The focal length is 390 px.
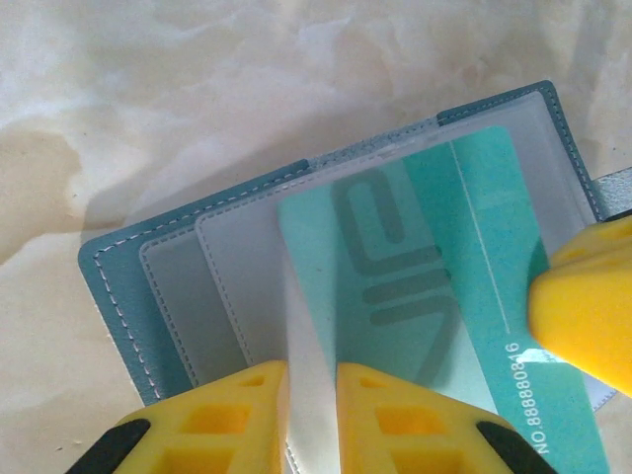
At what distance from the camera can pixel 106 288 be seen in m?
0.09

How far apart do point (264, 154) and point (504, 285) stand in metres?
0.07

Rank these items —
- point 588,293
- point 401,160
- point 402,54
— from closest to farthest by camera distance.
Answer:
point 588,293, point 401,160, point 402,54

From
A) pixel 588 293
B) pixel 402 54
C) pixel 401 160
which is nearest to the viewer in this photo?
pixel 588 293

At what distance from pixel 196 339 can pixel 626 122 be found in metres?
0.22

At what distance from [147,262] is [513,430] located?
0.261 ft

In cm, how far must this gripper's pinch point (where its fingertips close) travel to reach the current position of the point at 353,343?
1.4

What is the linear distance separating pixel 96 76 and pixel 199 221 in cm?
4.2

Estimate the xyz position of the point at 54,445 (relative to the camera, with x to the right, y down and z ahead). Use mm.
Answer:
(-54, 44, 81)

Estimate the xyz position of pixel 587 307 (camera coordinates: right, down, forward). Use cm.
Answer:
(5.1, 1.2, 7.0)

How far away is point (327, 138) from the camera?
4.60 inches

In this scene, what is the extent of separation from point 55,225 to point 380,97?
10.0 cm

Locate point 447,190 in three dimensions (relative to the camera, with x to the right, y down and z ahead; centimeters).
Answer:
(3.1, -1.1, 8.8)

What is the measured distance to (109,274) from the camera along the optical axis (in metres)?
0.09

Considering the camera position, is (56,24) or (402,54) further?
(402,54)

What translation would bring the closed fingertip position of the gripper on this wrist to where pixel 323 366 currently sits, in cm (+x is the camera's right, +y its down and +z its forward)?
(0.3, -0.3, 0.2)

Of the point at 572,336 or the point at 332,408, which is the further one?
the point at 332,408

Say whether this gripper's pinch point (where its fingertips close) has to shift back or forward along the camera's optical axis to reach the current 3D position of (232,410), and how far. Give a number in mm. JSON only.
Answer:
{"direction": "back", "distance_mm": 23}

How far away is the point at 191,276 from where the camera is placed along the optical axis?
0.09 meters

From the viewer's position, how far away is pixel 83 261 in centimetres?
8.5

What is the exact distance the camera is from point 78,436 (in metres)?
0.08

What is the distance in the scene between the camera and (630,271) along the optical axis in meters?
0.07

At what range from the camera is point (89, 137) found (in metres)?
0.09

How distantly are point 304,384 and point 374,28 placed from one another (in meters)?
0.11

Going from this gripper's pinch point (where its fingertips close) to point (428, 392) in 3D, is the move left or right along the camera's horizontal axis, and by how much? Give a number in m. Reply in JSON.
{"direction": "right", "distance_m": 0.022}

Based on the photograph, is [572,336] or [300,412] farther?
[300,412]

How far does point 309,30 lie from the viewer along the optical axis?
11.8cm
